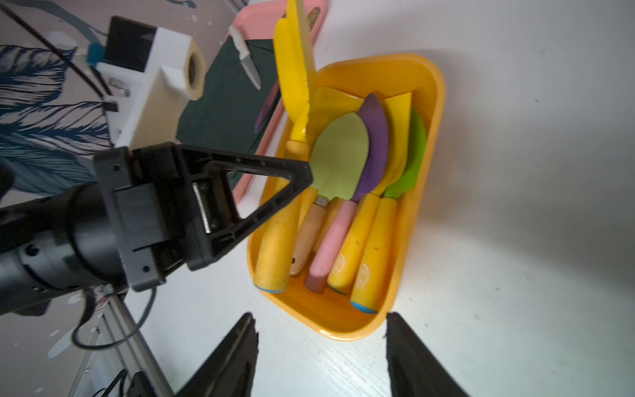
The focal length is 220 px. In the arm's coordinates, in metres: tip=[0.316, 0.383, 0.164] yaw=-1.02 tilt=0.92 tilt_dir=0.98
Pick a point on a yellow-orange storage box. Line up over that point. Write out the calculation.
Yellow-orange storage box: at (343, 330)
Where the gripper would land: (383, 304)
Error right in the picture ≈ -0.027 m
Error up in the picture ≈ -0.017 m
Picture right, in the arm's axes = (cos(yaw), sin(yaw)) = (cos(-1.02), sin(-1.02)) = (0.523, -0.852)
Picture up, in the arm's axes = (-sin(yaw), cos(yaw)) = (0.852, 0.523)
Move = error right * picture right + error up * picture up = -0.027 * (0.523, -0.852) + (-0.017) * (0.852, 0.523) = (-0.029, 0.014) m
New position = tip + move = (0.316, 0.383) + (-0.029, 0.014) = (0.287, 0.397) m
Length of the move = sqrt((-0.029)^2 + 0.014^2) = 0.032 m
Lined up already (within 0.02 m)? 0.032 >= 0.02, so no
